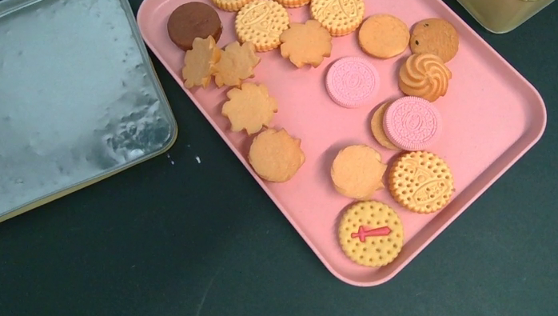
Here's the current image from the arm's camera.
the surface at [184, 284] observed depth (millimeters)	261
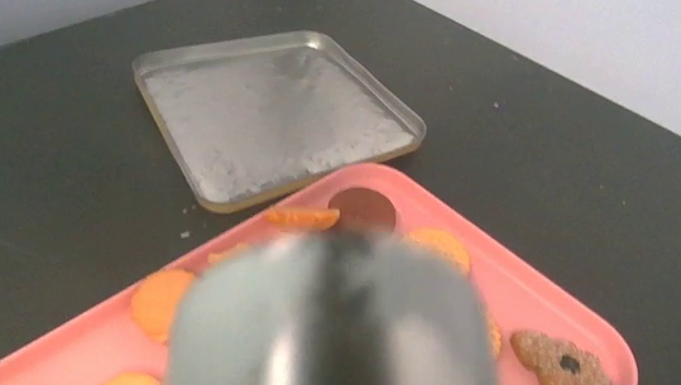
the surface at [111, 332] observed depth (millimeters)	279
